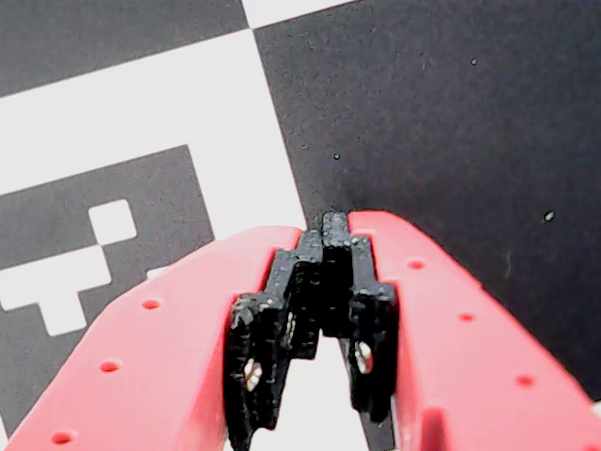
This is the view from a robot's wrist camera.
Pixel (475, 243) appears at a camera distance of 6.6 centimeters.
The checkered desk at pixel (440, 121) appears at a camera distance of 6.5 centimeters.
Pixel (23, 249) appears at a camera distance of 6.9 centimeters.
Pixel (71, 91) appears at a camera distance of 6.7 centimeters.
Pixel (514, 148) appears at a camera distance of 6.5 centimeters.
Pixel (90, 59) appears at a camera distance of 6.7 centimeters.
